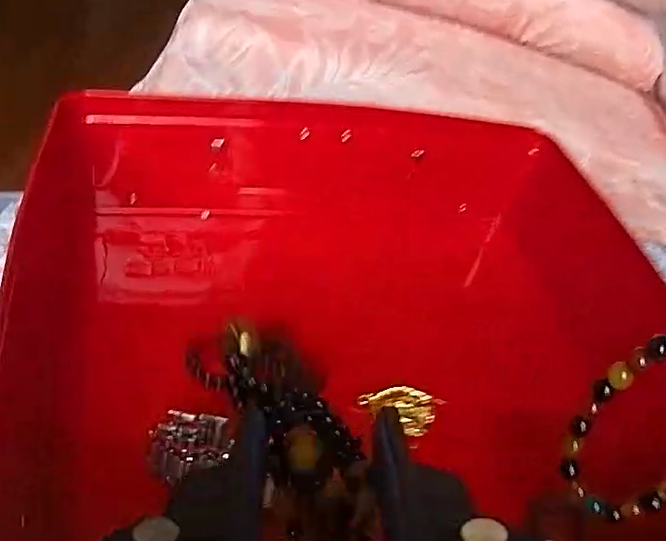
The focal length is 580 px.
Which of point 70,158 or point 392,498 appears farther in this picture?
point 70,158

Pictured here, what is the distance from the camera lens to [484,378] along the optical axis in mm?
251

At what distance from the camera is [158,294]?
0.796 feet

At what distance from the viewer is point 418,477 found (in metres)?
0.10

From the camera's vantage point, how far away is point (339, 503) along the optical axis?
112mm

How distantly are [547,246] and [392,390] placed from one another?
127mm

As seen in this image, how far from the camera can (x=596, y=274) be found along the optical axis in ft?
0.85

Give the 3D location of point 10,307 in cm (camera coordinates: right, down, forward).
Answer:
(-9.0, 1.0, 14.4)

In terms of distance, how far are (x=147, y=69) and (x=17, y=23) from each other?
54.4 cm

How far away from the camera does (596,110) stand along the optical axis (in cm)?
70.8

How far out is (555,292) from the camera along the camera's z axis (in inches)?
11.38

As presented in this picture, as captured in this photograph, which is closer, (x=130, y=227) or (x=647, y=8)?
(x=130, y=227)

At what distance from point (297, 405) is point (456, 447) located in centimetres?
11.7

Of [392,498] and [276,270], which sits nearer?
[392,498]

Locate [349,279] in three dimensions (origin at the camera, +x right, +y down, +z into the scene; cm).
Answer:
(0.8, 0.4, 27.7)

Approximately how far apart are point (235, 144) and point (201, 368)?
106 mm

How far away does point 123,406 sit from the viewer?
0.658 feet

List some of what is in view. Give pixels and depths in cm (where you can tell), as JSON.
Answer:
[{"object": "dark bead strand", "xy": [317, 470]}, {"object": "red box", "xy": [363, 235], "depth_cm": 30.1}, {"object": "multicoloured bead bracelet", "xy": [645, 432]}]
